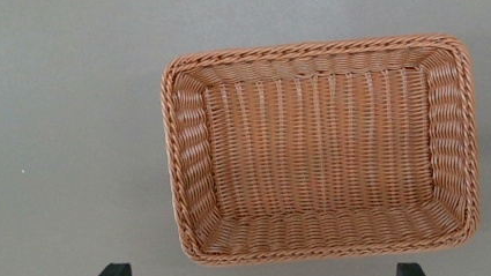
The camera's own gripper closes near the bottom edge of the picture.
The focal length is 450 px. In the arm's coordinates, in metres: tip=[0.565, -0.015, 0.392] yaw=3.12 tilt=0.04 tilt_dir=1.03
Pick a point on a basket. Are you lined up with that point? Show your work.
Basket: pixel (325, 148)
Spot straight below the gripper: (291, 115)
Gap right in the image: about 0.041 m
Gap up in the image: about -0.041 m
Image right, in the arm's axes = (cos(yaw), sin(yaw)) = (cos(3.12), sin(3.12)) = (-1.000, 0.022)
Image up, in the arm's axes = (-sin(yaw), cos(yaw)) = (-0.022, -1.000)
Move = gap right * image right + gap up * image up = 0.041 * (-1.000, 0.022) + (-0.041) * (-0.022, -1.000) = (-0.040, 0.042) m
New position = tip + move = (0.565, -0.015) + (-0.040, 0.042) = (0.525, 0.027) m
Distance to move = sqrt((-0.040)^2 + 0.042^2) = 0.058 m
Lined up (within 0.02 m)? 0.058 >= 0.02, so no
